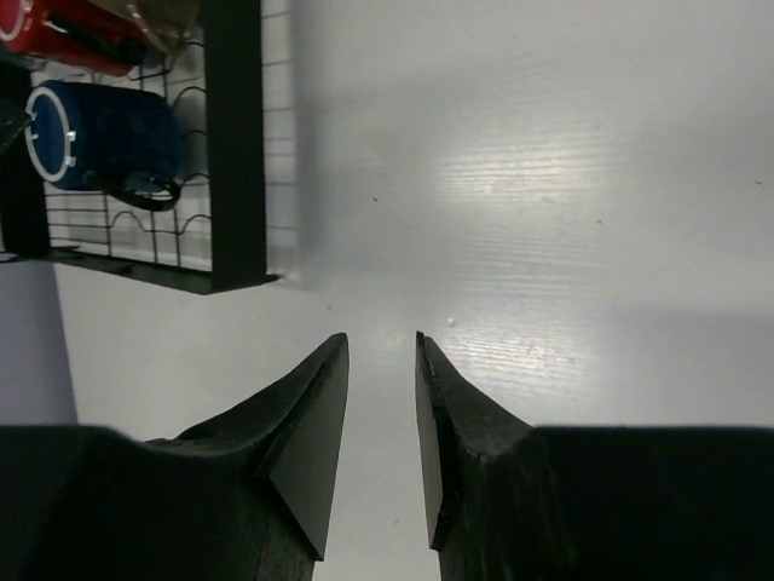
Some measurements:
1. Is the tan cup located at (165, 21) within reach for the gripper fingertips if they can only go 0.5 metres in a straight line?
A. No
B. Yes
B
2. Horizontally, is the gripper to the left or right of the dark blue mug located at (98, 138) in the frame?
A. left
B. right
B
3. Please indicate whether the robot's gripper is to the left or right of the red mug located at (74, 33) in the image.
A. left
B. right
B
